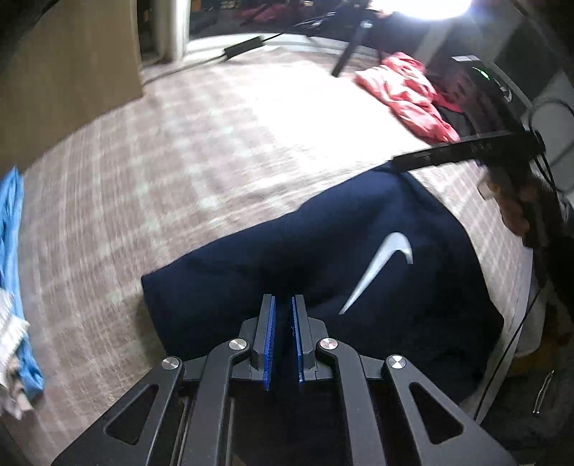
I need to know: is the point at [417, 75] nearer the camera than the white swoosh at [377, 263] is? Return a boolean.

false

